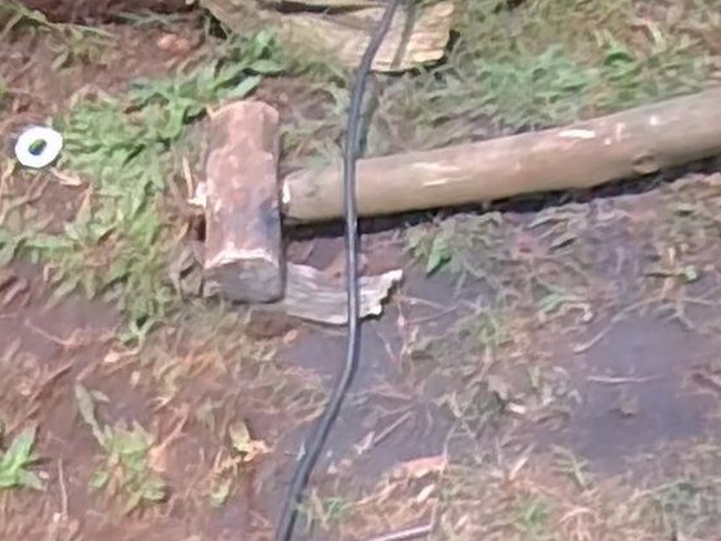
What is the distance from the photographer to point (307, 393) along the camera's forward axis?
0.603 metres

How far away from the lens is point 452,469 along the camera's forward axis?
56.0 cm

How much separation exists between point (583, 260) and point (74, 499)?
343 mm

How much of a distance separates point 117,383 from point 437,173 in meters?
0.241

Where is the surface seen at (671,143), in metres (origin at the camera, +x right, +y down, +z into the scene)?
(0.195, -0.079, 0.617)

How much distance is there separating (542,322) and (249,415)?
0.614 ft

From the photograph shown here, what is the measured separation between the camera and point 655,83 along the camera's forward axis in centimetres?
69.1

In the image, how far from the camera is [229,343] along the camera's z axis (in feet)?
2.050

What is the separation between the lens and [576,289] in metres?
0.614

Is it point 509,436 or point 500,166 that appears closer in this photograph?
point 509,436

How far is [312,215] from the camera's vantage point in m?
0.636

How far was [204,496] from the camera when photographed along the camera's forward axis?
0.568 metres

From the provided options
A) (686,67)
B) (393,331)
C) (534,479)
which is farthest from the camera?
(686,67)

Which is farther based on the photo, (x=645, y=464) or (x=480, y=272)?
(x=480, y=272)

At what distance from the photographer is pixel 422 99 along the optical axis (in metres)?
0.705

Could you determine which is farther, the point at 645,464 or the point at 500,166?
the point at 500,166

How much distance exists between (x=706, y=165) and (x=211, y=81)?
1.163ft

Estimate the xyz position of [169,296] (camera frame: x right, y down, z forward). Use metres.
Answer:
(-0.125, 0.017, 0.646)

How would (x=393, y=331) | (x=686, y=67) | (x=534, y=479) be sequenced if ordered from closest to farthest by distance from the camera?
(x=534, y=479)
(x=393, y=331)
(x=686, y=67)

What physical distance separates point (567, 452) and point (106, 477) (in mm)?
269

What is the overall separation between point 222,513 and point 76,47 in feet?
1.313

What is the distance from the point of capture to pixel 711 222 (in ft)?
2.066

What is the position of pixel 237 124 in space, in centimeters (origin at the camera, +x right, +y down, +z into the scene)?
(-8.2, -9.7, 66.0)
